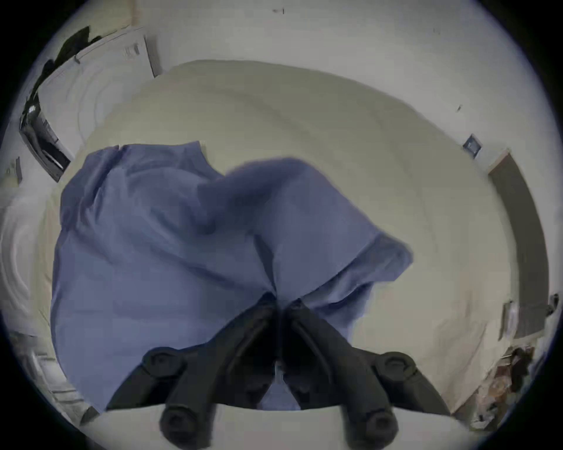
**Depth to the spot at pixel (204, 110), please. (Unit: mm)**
235mm

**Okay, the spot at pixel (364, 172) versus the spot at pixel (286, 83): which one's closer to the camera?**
the spot at pixel (364, 172)

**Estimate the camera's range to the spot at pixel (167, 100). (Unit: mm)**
259mm

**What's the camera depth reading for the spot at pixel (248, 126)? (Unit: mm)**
220mm

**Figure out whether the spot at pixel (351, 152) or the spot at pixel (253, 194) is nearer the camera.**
the spot at pixel (253, 194)

